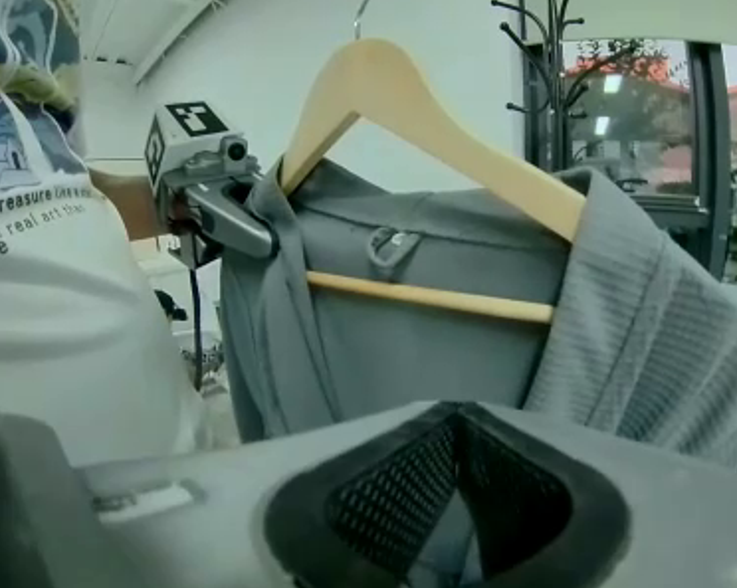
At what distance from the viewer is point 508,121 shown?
79.1 centimetres

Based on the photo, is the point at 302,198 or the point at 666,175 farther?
the point at 666,175

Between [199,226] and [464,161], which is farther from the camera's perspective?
[199,226]

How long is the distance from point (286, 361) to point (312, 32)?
1.625m

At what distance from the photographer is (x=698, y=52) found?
42.5cm

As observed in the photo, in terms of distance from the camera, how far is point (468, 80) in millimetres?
825

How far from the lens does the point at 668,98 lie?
591 millimetres

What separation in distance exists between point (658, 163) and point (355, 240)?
1263mm

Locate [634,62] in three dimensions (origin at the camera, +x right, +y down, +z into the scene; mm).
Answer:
(962, -888, 623)

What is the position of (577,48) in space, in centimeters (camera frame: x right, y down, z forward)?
(75.5, -96.4, 72.8)

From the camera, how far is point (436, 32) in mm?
836

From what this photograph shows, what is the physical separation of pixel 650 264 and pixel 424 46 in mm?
1199

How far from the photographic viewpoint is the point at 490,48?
74.6 centimetres

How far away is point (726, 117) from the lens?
1.423 feet

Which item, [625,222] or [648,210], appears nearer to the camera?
[625,222]

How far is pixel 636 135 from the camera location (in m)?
0.724

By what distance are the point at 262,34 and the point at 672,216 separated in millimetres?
2294
